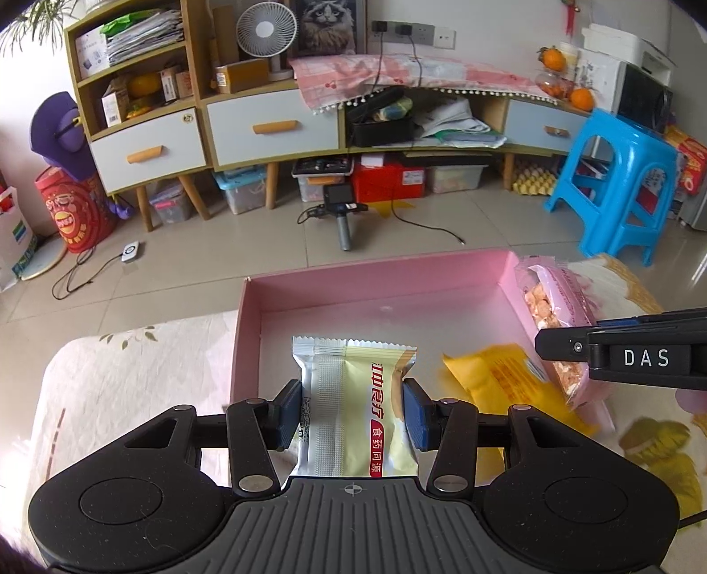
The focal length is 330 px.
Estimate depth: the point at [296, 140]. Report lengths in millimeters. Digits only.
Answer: 860
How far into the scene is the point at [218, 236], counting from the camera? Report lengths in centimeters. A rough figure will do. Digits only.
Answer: 94
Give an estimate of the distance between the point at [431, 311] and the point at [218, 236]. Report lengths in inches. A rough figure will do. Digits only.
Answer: 32
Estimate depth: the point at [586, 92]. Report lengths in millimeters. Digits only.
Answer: 892
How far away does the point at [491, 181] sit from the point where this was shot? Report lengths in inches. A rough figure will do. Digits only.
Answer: 46
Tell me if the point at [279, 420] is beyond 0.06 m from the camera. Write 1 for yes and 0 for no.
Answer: 1
